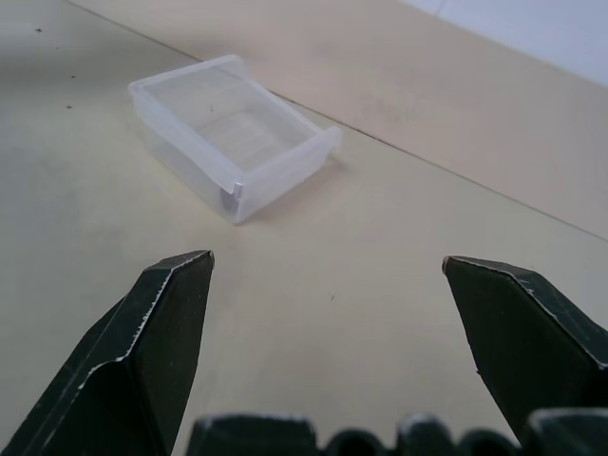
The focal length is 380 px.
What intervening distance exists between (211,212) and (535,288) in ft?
0.623

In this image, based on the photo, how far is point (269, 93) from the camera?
0.297m

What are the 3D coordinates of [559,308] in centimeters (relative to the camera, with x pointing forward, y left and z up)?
(6.6, -4.6, -1.5)

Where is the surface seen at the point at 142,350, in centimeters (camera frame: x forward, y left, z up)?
(6.0, 2.5, -2.0)

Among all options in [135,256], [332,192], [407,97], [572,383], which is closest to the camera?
[572,383]

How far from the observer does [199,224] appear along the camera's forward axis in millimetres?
223

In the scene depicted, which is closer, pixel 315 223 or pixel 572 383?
pixel 572 383

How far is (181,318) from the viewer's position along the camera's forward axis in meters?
0.078

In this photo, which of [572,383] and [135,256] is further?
[135,256]

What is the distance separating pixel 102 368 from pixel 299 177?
0.712ft

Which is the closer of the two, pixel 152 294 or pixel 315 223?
pixel 152 294

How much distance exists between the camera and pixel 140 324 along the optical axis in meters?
0.062

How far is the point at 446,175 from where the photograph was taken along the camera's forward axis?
0.323m

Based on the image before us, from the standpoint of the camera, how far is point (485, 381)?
0.273 ft

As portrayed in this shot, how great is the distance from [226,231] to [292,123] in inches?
4.00

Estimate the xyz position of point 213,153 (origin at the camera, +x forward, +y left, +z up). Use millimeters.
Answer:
(200, 45, 39)

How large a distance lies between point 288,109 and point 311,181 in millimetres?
62

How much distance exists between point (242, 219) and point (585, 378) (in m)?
0.192

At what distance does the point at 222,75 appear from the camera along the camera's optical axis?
282mm

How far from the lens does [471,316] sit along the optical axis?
89 mm

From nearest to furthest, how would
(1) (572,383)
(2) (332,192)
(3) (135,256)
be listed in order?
(1) (572,383)
(3) (135,256)
(2) (332,192)

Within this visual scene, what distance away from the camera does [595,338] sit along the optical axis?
60 mm
